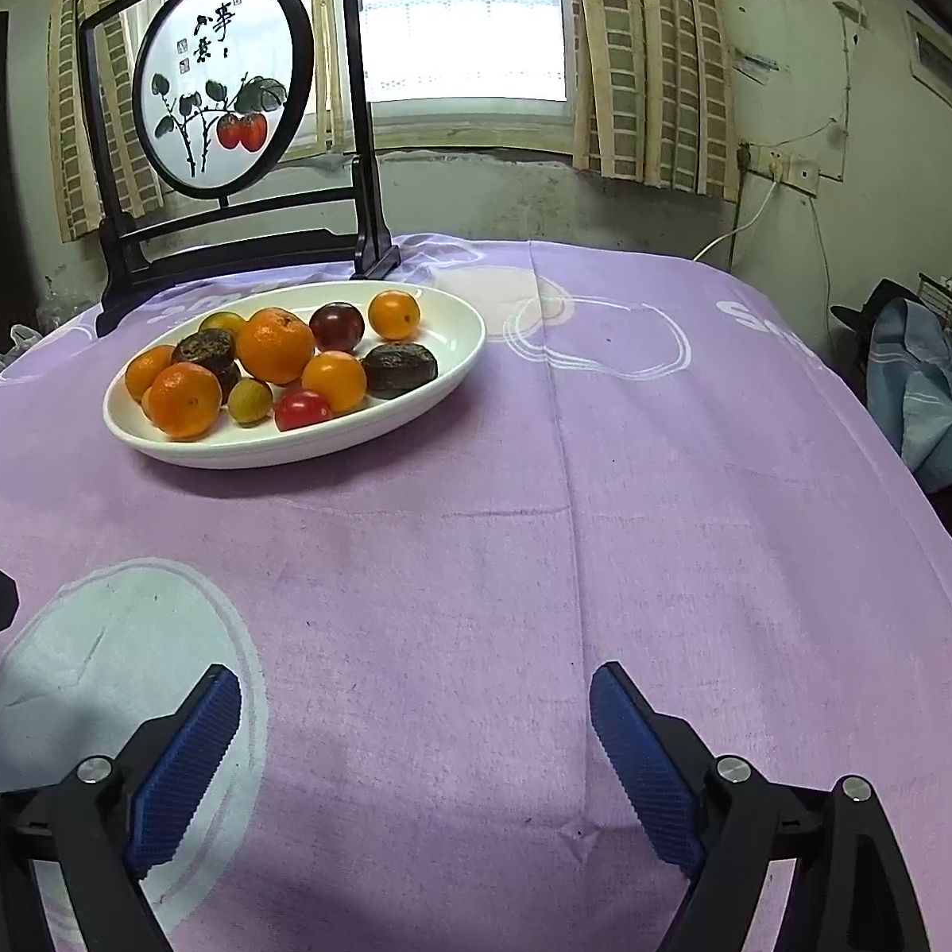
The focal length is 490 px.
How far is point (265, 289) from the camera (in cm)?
46.1
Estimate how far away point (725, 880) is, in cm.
4.4
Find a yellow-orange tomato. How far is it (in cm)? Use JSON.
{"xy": [332, 373], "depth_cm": 24.6}
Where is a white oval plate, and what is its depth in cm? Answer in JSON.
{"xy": [451, 330], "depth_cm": 31.8}
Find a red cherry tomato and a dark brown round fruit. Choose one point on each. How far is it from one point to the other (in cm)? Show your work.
Red cherry tomato: at (301, 409), depth ≈ 23.5 cm
Dark brown round fruit: at (336, 327), depth ≈ 30.4 cm
Gap in the image plane ≈ 7.7 cm
Depth gap = 30.4 − 23.5 = 6.9 cm
Total distance = √(gap in the image plane² + depth gap²) = √(7.7² + 6.9²) = 10.3 cm
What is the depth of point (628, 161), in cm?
59.6
